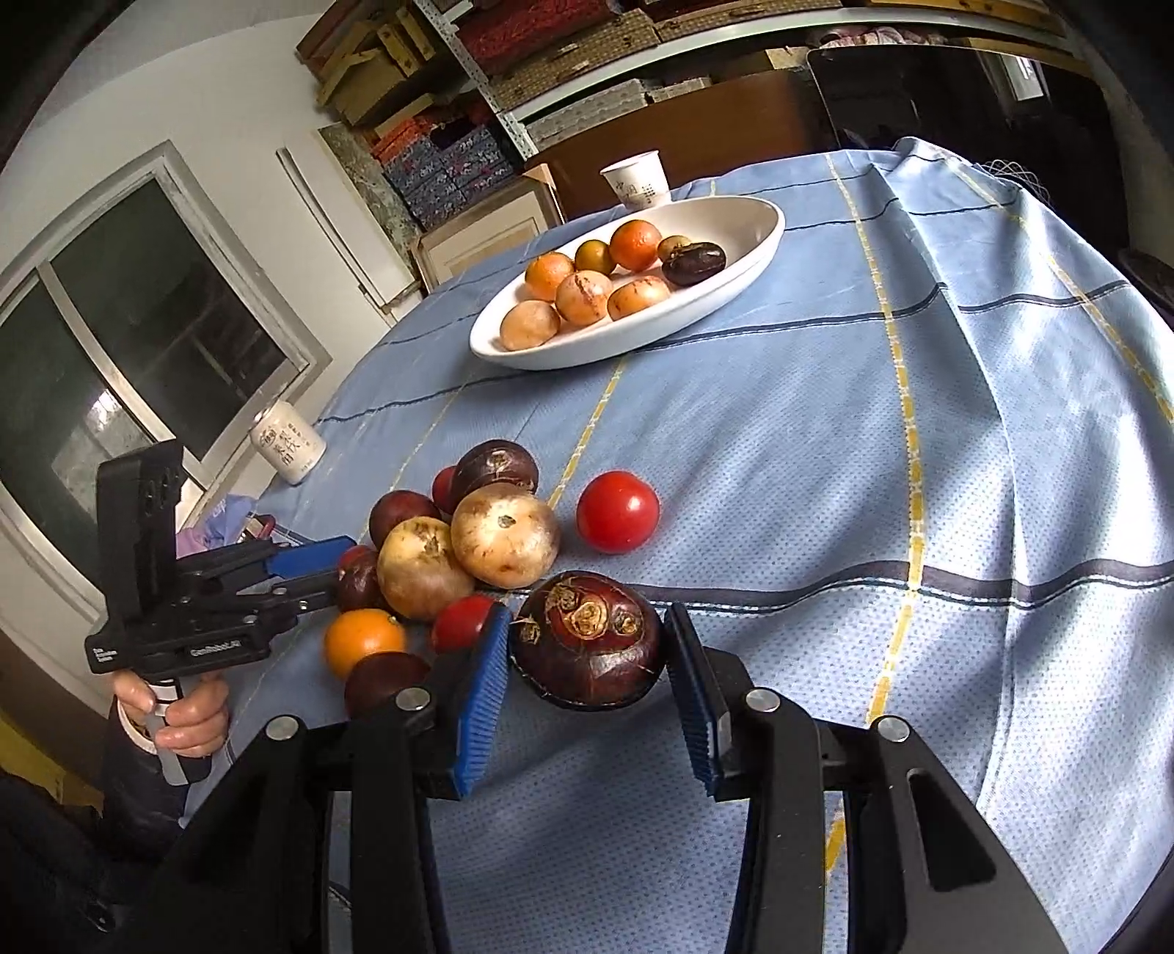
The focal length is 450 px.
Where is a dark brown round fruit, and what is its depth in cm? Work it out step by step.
Pixel: (585, 641)
Opposite edges: (521, 608), (655, 681)
Size in the image = √((655 − 521)² + (681 − 608)²) = 153 px
Physical size ≈ 3.9 cm
Distance from the camera = focal length × physical size ÷ size in the image = 450 × 3.9 ÷ 153 = 11.5 cm
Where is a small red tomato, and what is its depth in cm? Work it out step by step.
Pixel: (617, 514)
Opposite edges: (593, 547), (640, 480)
Size in the image = √((640 − 593)² + (547 − 480)²) = 82 px
Physical size ≈ 3.0 cm
Distance from the camera = focal length × physical size ÷ size in the image = 450 × 3.0 ÷ 82 = 16.5 cm
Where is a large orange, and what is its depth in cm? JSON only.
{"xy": [360, 634], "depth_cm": 16.9}
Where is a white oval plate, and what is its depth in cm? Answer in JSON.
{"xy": [743, 223], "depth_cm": 30.0}
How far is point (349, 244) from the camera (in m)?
1.31
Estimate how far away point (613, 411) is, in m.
0.24
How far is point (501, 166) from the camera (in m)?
1.25
